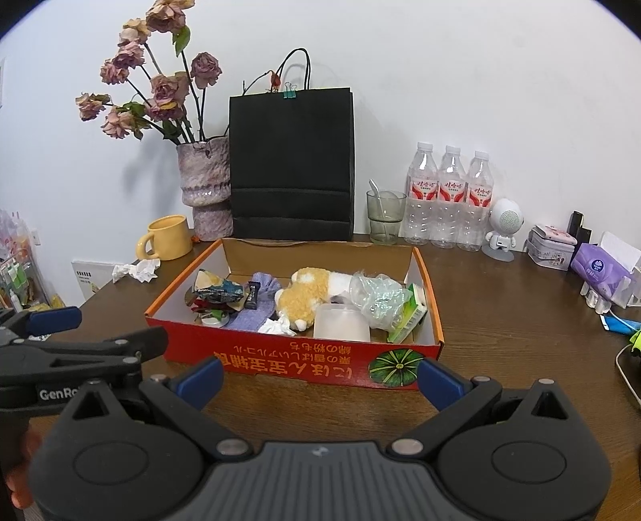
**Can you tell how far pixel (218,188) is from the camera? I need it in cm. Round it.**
I'd estimate 61 centimeters.

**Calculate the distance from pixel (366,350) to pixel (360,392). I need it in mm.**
62 millimeters or so.

